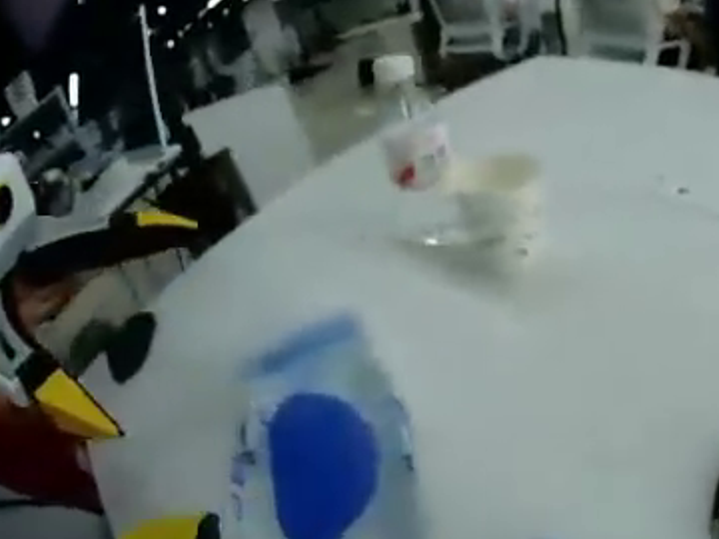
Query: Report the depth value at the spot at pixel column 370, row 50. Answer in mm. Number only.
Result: 4608
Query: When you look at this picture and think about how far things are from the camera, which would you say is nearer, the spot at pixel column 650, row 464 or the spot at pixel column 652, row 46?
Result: spot at pixel column 650, row 464
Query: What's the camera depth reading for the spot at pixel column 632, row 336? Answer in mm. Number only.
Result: 235
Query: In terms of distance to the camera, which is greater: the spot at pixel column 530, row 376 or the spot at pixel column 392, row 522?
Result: spot at pixel column 530, row 376
